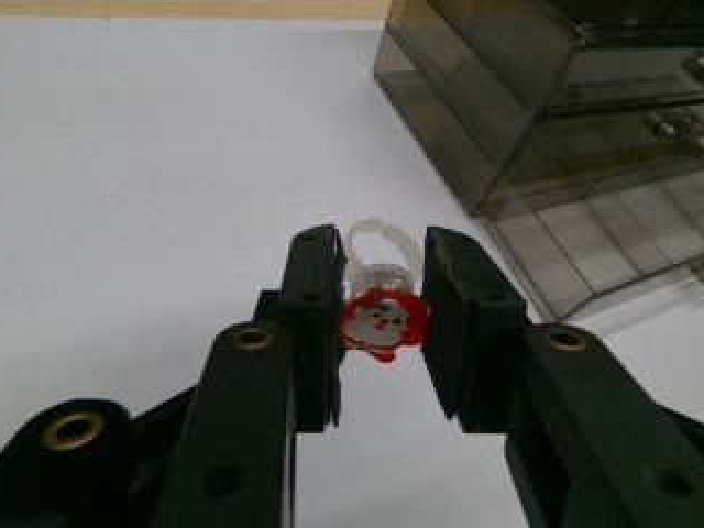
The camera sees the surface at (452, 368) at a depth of 8.5 cm.
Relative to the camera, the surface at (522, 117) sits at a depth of 21.7 cm.
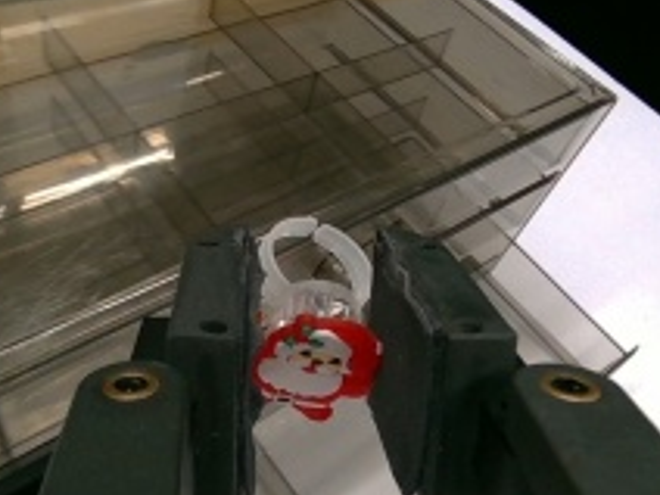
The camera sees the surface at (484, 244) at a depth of 27.3 cm.
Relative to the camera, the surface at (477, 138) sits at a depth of 21.5 cm.
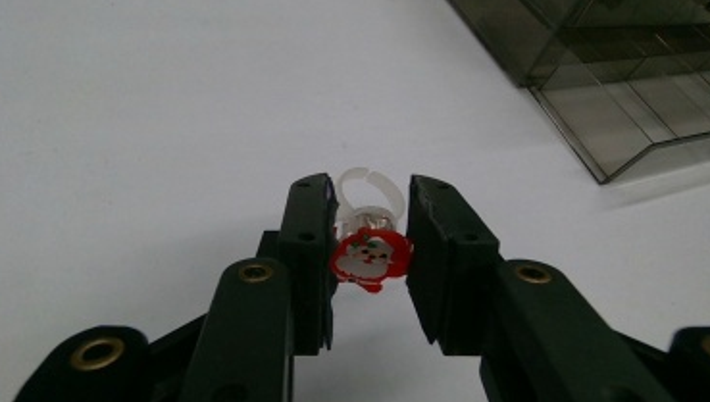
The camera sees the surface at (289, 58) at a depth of 21.6 cm.
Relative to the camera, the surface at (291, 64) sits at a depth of 21.4 cm.
